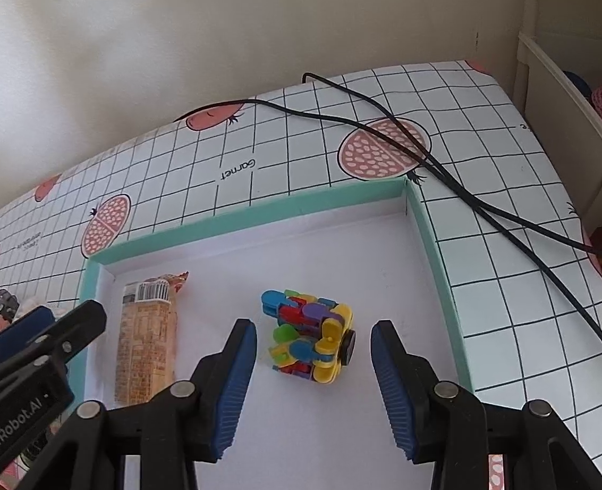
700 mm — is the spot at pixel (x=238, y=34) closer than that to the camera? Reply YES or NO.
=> YES
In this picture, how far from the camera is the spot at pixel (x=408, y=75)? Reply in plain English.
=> 257 mm, roughly.
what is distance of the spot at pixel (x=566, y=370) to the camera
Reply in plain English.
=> That's 120 mm.
